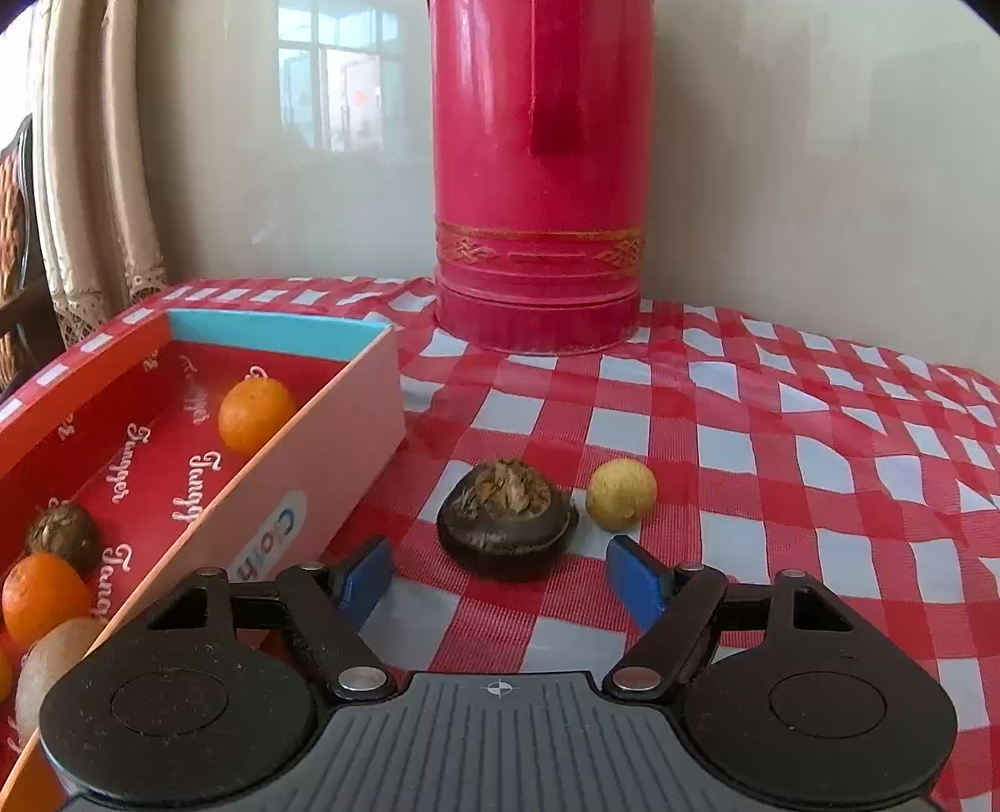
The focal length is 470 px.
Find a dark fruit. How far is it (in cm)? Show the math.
Pixel: (508, 518)
Endpoints: (456, 484), (553, 560)
Apparent span = sqrt((553 - 456)^2 + (560 - 484)^2) = 123 px
Actual span ≈ 4.2 cm
Depth = focal length * actual span / apparent span = 470 * 4.2 / 123 = 16.0 cm
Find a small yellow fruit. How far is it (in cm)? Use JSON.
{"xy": [622, 490], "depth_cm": 16.2}
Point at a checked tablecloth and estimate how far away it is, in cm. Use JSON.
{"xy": [782, 436], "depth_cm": 21.2}
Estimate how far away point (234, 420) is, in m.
0.18
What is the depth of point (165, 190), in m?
0.46
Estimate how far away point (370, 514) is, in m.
0.18
